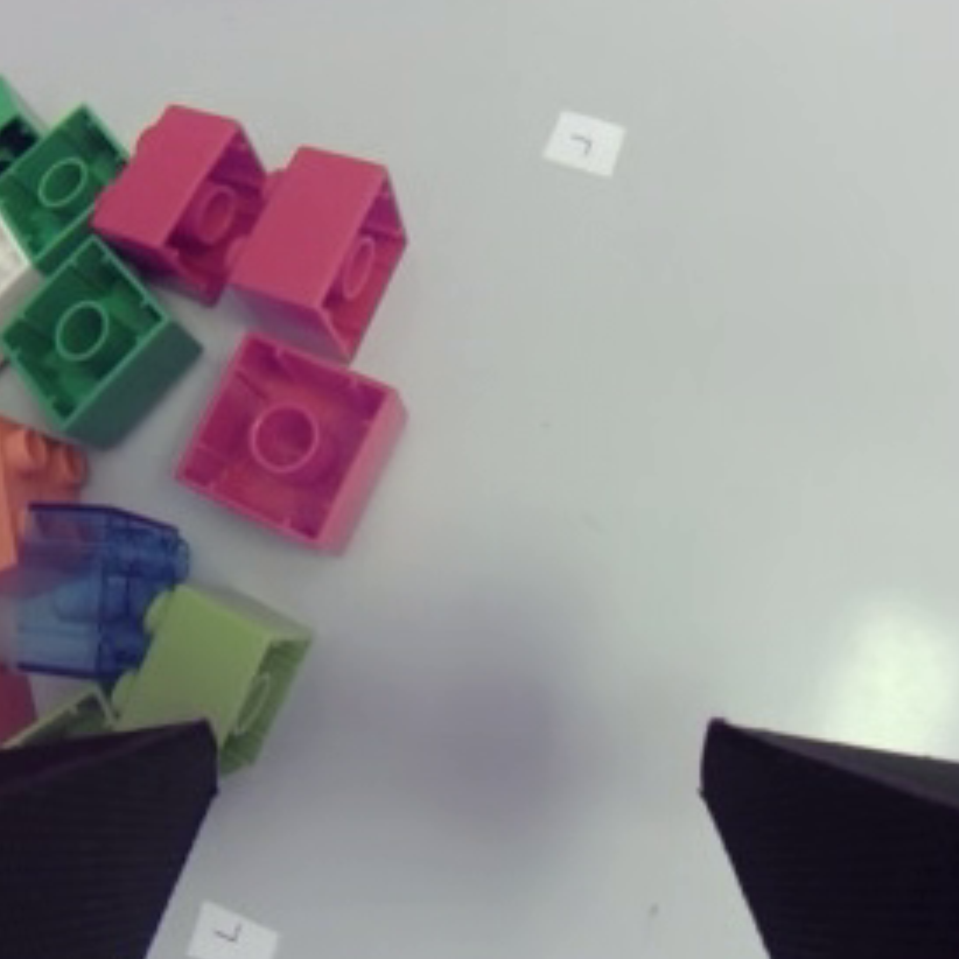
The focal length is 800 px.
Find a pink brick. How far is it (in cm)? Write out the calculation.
Position in the image: (292, 439)
Edges: (252, 520), (330, 364)
Span in the image = √((330 − 252)² + (520 − 364)²) = 174 px
Actual span ≈ 3.3 cm
Depth = focal length × actual span ÷ span in the image = 800 × 3.3 ÷ 174 = 15.2 cm
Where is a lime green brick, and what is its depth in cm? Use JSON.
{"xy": [211, 673], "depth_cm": 12.7}
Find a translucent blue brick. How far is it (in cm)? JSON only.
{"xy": [99, 561], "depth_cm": 13.1}
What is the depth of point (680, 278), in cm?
16.2
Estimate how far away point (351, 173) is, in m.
0.135
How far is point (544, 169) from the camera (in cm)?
16.6
